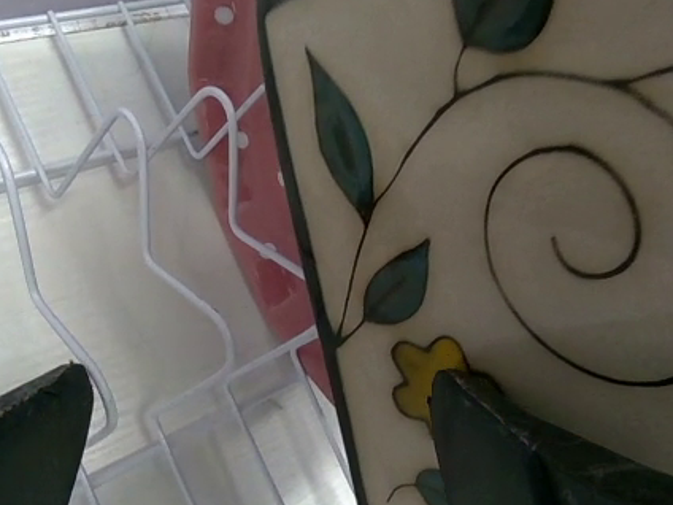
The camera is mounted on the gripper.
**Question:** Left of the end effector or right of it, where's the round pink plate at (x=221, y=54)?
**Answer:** left

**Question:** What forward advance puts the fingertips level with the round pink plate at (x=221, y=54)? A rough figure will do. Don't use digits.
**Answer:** twelve centimetres

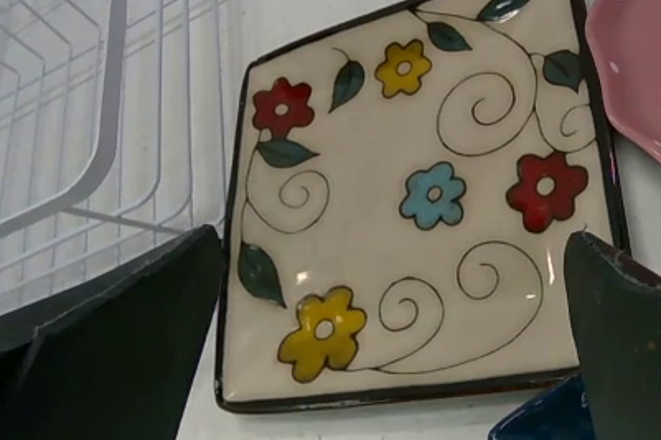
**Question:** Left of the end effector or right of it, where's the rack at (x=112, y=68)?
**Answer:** left

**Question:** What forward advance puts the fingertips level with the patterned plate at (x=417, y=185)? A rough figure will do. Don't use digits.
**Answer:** twelve centimetres

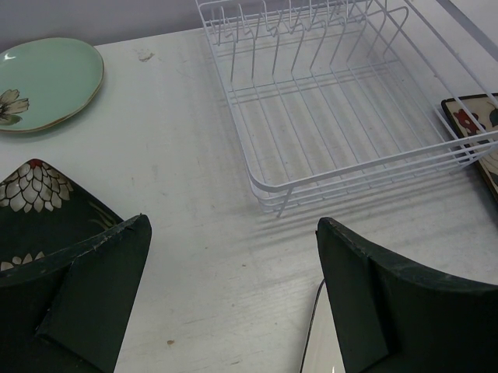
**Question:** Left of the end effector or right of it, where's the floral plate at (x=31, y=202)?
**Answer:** left

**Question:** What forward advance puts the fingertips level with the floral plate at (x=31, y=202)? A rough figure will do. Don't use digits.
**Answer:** fourteen centimetres

